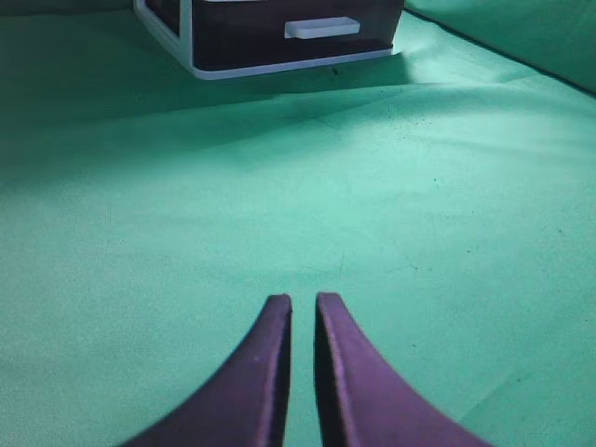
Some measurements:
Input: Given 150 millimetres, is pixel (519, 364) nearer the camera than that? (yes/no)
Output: no
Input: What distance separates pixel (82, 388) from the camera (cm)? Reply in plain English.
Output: Pixel (82, 388) appears at a camera distance of 25.6 centimetres.
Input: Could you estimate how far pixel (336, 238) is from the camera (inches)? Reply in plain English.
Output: Pixel (336, 238) lies at roughly 15.0 inches from the camera.
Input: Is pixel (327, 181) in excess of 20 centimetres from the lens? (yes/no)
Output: yes
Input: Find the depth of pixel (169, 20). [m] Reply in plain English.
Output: The z-distance from the camera to pixel (169, 20) is 0.605 metres.
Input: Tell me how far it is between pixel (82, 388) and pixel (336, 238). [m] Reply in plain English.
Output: The estimated distance from pixel (336, 238) to pixel (82, 388) is 0.210 metres.
